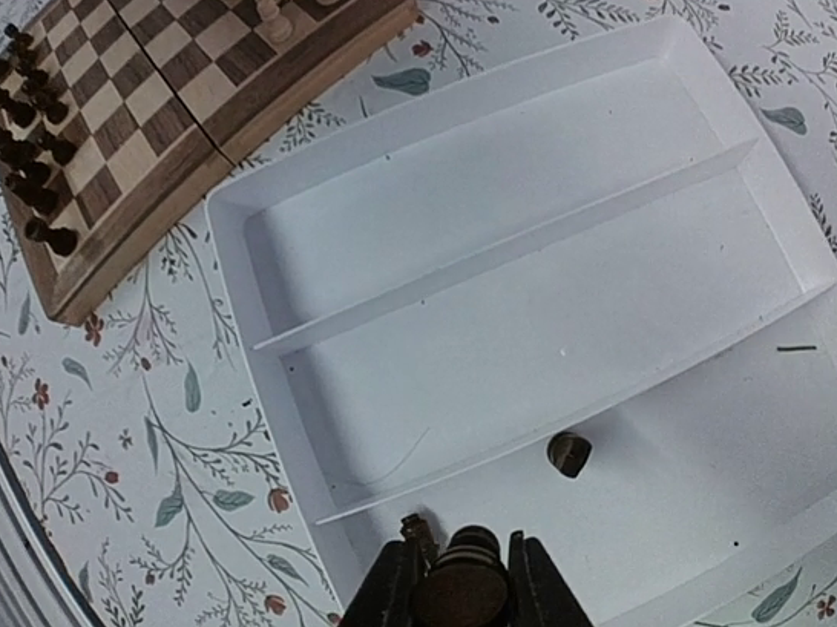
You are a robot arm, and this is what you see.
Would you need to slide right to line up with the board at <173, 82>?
No

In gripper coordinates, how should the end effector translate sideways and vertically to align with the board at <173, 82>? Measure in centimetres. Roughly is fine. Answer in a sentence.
In the gripper's own frame, pointing the fingers straight at the board at <173, 82> calls for a shift of 17 cm to the left and 9 cm up.

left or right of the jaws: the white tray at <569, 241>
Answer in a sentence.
To bring the tool in line with the white tray at <569, 241>, nudge it right.

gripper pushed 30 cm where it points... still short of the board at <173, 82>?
No

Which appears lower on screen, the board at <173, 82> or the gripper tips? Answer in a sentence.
The gripper tips are lower in the photo.

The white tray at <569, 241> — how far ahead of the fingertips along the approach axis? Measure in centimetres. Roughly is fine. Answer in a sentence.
The forward offset of the white tray at <569, 241> from the gripper's fingertips along the gripper's pointing direction is 17 cm.

